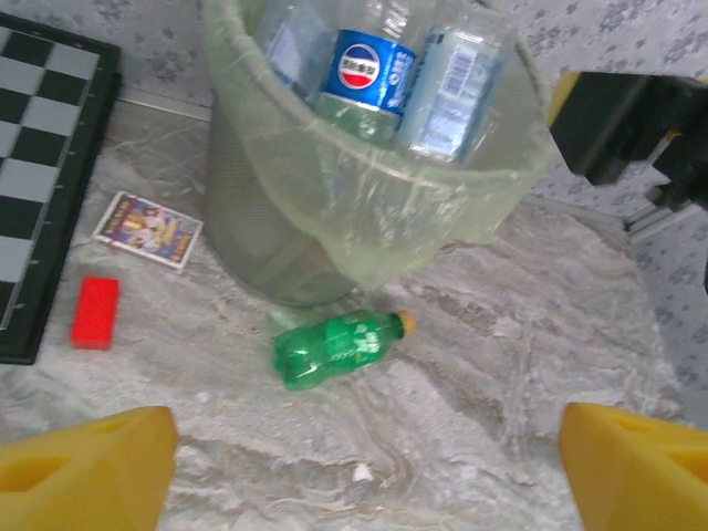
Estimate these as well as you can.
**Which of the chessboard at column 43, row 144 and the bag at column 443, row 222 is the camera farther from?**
chessboard

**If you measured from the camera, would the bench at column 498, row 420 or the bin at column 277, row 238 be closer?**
bin

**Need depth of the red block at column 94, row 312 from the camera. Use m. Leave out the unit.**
0.378

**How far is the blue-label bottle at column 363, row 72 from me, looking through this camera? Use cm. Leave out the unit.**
27.8

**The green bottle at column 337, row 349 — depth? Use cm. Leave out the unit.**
43.0

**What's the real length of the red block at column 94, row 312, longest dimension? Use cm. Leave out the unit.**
6.5

